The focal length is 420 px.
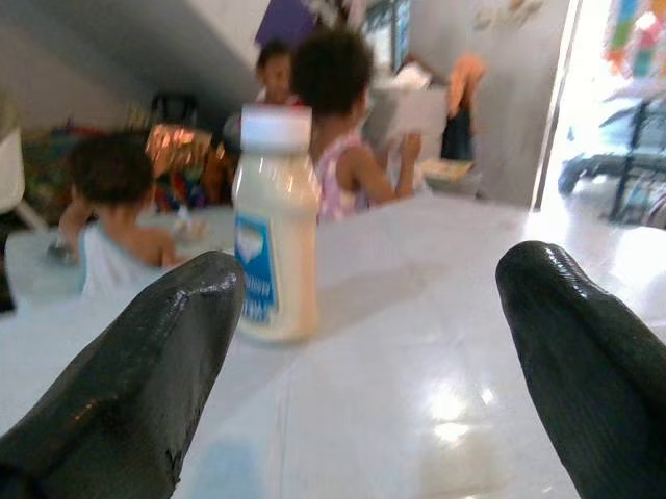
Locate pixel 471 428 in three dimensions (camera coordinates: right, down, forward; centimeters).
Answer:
(7.0, 9.4, 21.3)

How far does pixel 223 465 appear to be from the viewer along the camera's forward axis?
0.184 meters

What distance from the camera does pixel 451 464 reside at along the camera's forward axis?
191mm

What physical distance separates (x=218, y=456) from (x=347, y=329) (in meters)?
0.133

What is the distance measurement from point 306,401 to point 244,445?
0.138 feet

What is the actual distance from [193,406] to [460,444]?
0.166 m

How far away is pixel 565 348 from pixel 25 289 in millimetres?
1128

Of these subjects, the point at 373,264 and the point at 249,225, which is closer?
the point at 249,225

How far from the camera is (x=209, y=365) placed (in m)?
0.086

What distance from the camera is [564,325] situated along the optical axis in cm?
7.4

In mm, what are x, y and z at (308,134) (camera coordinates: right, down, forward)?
(-14, -63, 245)

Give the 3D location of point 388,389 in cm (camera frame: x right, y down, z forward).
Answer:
(3.1, 8.3, 24.0)

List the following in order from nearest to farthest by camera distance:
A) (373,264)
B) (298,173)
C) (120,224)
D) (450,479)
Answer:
(450,479) < (298,173) < (373,264) < (120,224)

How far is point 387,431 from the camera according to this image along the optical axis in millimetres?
208

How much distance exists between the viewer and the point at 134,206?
0.887 meters

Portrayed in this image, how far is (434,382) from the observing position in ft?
0.814

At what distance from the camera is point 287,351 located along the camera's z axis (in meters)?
0.269

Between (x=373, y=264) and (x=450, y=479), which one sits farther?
(x=373, y=264)

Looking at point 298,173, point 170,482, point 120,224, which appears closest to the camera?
point 170,482

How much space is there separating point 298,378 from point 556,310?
19.1cm

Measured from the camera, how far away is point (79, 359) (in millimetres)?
63

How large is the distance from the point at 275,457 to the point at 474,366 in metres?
0.138

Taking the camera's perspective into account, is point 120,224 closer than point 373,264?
No
